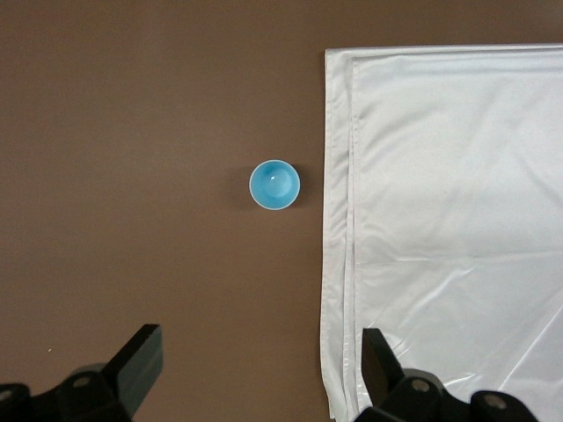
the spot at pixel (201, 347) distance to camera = 64.4 centimetres
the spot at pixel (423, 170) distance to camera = 59.1 centimetres
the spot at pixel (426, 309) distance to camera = 62.2 centimetres
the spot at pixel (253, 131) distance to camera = 59.3 centimetres
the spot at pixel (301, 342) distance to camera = 63.8 centimetres
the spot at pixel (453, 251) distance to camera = 60.7 centimetres
